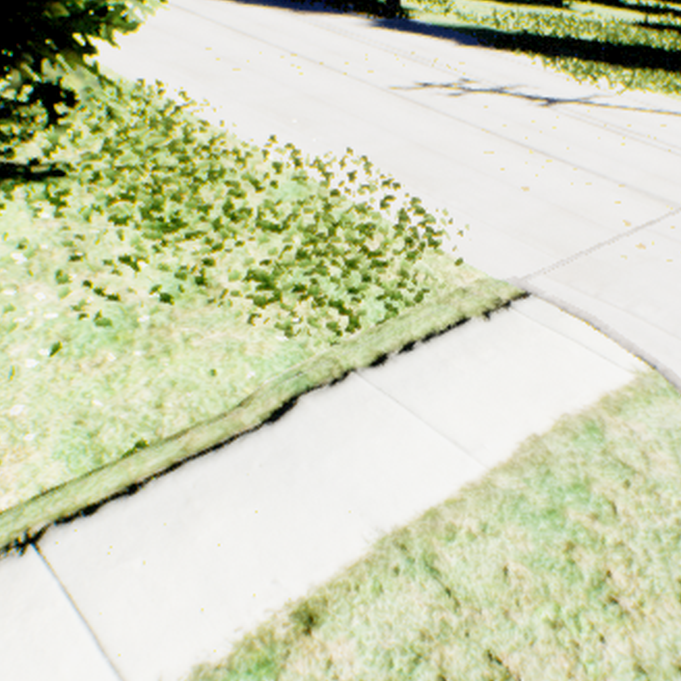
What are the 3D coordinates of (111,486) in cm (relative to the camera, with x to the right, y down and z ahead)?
(-121, 80, 384)

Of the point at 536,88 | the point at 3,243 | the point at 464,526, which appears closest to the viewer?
the point at 464,526

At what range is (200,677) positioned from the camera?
2.95 metres

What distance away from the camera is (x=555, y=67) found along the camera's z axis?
49.5ft

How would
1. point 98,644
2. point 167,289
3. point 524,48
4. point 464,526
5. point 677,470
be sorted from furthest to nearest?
point 524,48
point 167,289
point 677,470
point 464,526
point 98,644

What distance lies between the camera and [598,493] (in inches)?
153

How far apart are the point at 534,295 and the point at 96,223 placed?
4.17 m

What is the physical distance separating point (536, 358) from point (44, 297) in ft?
12.5

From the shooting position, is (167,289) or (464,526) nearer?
(464,526)

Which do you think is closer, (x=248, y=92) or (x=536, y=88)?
(x=248, y=92)

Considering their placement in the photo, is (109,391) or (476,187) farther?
(476,187)

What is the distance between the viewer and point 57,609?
3232 mm

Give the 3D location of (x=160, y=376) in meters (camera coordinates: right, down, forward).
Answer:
(-1.20, 0.26, 4.83)

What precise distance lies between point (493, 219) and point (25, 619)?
5.99 metres

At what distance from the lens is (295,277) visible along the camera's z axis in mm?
6107

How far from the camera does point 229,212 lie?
273 inches

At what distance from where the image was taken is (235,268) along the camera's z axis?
6164 millimetres

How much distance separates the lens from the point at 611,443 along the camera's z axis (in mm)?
4274

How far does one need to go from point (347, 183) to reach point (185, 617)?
5858mm

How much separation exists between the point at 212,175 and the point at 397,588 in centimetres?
563

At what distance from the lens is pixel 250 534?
142 inches

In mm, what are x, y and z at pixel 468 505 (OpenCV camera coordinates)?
(760, 965, 3788)

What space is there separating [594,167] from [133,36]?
899cm
